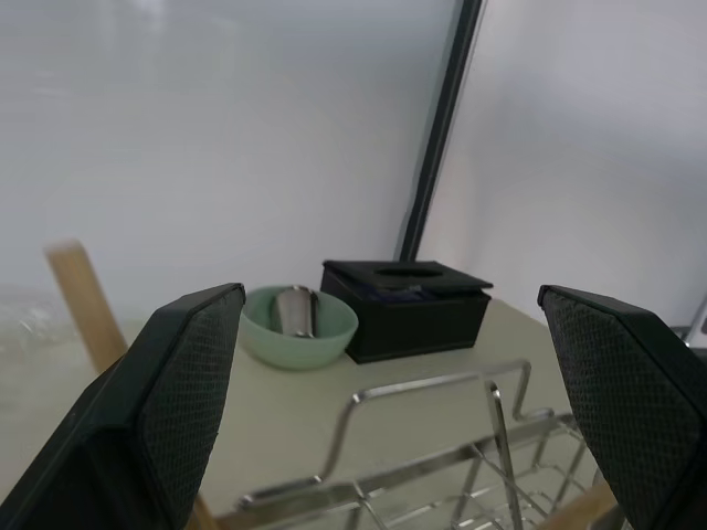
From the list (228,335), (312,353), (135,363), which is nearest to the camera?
(135,363)

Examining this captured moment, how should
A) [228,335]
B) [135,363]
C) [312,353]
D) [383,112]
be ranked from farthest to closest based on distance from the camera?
[383,112], [312,353], [228,335], [135,363]

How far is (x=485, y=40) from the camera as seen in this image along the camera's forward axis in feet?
2.649

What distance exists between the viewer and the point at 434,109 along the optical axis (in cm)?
83.1

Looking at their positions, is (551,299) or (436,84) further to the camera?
(436,84)

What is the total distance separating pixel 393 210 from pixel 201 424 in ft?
2.691

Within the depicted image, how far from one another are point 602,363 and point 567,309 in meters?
0.016

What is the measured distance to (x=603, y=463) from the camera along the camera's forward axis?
0.078 metres

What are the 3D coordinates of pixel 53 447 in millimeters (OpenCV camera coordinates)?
(-40, 24, 57)

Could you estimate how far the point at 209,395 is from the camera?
80 millimetres

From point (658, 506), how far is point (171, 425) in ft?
0.245

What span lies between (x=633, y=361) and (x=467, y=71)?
0.857 m

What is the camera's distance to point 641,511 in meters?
0.069

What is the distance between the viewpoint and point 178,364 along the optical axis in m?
0.068

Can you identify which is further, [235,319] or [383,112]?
[383,112]

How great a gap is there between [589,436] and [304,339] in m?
0.352

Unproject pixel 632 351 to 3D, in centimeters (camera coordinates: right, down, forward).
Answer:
(4.6, 1.4, 7.1)

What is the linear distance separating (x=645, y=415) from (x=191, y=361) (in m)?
0.073

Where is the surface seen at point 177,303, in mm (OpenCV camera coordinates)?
(-34, 7, 83)

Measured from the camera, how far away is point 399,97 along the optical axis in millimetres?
786

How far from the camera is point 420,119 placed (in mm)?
823

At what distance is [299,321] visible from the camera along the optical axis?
0.460 m
